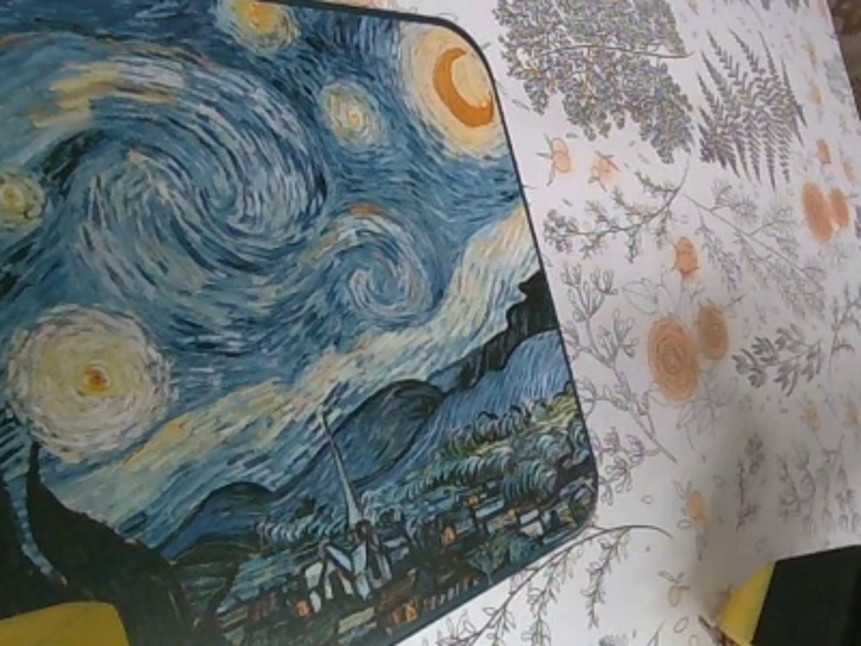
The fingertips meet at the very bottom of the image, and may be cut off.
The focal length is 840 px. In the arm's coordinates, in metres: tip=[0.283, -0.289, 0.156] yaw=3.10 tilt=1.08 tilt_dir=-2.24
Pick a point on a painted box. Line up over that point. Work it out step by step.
Painted box: at (220, 306)
Going straight down, the gripper lands at: (247, 634)
Gap right in the picture: about -0.012 m
Gap up in the picture: about 0.054 m
Picture right, in the arm's axes = (cos(yaw), sin(yaw)) = (cos(3.10), sin(3.10)) = (-0.999, 0.042)
Picture up, in the arm's axes = (-sin(yaw), cos(yaw)) = (-0.042, -0.999)
Move = gap right * picture right + gap up * picture up = -0.012 * (-0.999, 0.042) + 0.054 * (-0.042, -0.999) = (0.010, -0.054) m
New position = tip + move = (0.283, -0.289) + (0.010, -0.054) = (0.293, -0.343) m
Distance to move = sqrt(0.010^2 + (-0.054)^2) = 0.055 m
Lined up to begin with (within 0.02 m)? 0.055 >= 0.02, so no
